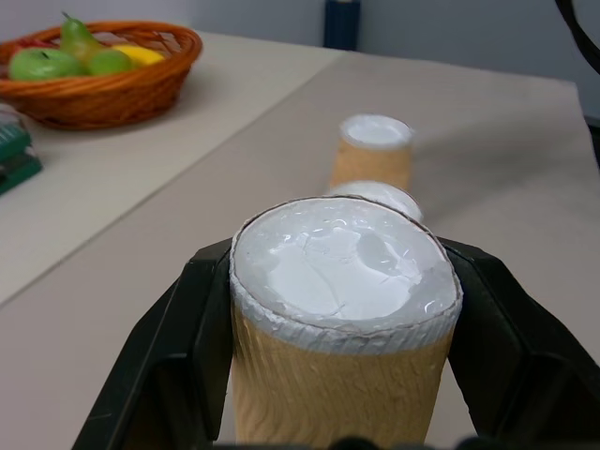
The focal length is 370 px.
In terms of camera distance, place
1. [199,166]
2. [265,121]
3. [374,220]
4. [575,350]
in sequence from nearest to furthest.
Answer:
[575,350]
[374,220]
[199,166]
[265,121]

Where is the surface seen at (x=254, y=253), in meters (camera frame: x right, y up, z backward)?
(-0.010, -0.006, -0.085)

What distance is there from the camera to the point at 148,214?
32.1cm

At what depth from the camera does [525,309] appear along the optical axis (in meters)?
0.065

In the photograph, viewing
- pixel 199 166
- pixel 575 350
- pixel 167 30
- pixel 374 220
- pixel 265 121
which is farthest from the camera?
pixel 167 30

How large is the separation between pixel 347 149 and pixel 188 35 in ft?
1.212

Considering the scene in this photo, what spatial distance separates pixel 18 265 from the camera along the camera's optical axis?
0.274 m

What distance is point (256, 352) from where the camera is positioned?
7.3 cm

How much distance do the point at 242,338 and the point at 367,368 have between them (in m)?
0.026

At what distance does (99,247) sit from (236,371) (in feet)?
0.822

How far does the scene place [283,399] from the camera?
0.241 ft

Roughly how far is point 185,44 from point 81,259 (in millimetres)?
362

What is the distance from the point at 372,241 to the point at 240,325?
3.6 cm

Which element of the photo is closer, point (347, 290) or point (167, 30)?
point (347, 290)

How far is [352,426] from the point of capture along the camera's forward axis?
0.238ft

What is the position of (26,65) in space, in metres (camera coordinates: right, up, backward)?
(-0.300, 0.179, -0.405)

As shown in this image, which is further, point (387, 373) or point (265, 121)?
point (265, 121)

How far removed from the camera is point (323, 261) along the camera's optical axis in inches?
3.35

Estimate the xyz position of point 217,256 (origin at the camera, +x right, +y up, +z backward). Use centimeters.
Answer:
(-1.8, -0.7, -8.4)

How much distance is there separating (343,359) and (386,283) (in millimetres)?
20

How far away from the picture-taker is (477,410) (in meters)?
0.070

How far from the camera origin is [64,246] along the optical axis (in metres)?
0.291

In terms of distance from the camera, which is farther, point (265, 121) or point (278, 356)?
point (265, 121)
